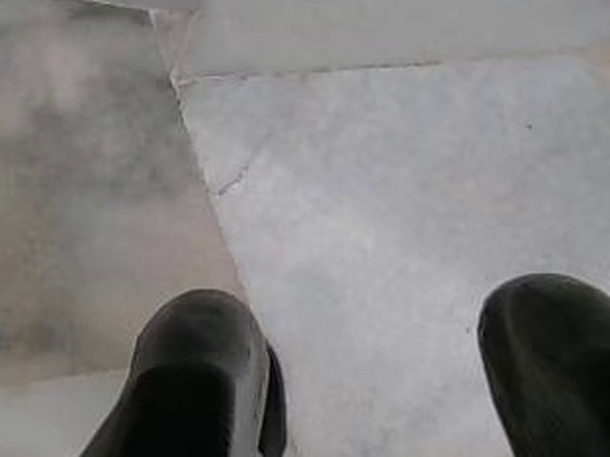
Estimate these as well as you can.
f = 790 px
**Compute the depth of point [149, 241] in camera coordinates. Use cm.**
64.4

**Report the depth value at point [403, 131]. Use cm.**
65.0

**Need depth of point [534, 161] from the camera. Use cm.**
64.9

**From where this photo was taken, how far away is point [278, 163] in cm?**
64.8

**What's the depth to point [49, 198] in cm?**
64.8

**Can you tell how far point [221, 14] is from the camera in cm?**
65.5

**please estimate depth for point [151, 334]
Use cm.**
8.8

